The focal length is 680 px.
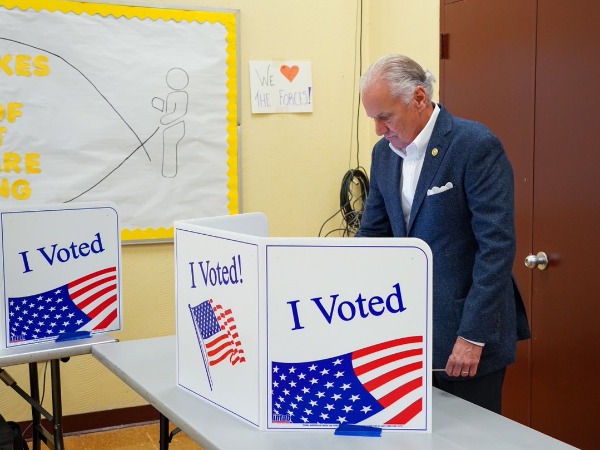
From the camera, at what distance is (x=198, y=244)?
1510mm

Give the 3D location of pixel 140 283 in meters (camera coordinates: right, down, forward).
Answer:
(-0.78, 0.29, 3.35)

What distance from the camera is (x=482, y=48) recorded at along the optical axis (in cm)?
264

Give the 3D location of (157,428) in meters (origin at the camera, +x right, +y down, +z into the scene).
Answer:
(-0.70, 1.00, 3.38)

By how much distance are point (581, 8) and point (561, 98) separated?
29cm

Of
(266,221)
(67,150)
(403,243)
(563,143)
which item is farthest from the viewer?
(67,150)

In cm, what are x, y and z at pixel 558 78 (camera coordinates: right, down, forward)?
(87, -49, 228)

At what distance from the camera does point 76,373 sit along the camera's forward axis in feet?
10.7

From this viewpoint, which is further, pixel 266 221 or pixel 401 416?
pixel 266 221

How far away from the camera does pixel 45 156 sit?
3097 mm

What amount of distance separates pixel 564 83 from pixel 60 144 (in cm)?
214

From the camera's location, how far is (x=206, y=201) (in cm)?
342

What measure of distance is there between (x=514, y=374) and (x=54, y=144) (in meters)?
2.19

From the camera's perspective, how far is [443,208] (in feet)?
5.32

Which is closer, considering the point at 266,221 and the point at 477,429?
the point at 477,429

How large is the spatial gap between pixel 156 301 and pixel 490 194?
7.20 feet

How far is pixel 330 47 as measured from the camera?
142 inches

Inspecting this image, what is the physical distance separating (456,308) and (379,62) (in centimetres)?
61

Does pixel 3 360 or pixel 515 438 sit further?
pixel 3 360

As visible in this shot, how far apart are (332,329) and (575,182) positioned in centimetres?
130

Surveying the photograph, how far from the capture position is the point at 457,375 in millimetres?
1573

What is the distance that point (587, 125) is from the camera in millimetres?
2172

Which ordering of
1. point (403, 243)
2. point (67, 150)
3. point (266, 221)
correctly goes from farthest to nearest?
point (67, 150), point (266, 221), point (403, 243)
